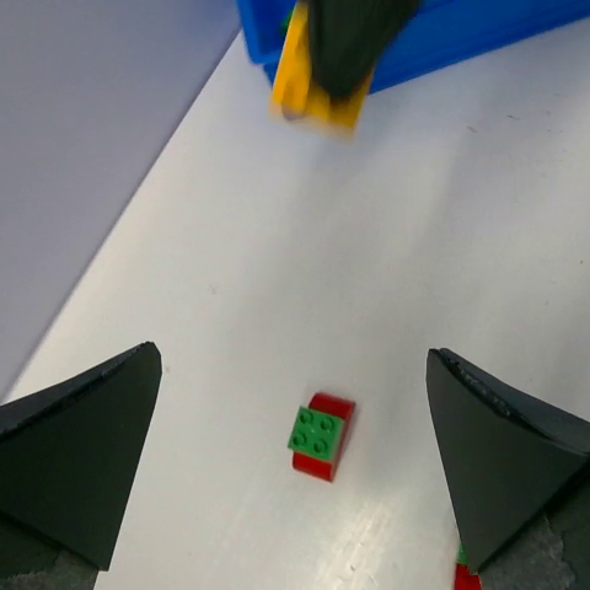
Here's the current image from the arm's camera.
Query: How far ahead of the fingertips, along the gripper's axis, is the blue bin at (x=472, y=31), in mm?
Result: about 381 mm
Query: How far laterally do the gripper fingers have to travel to be aligned with the blue bin at (x=472, y=31), in mm?
Result: 147 mm right
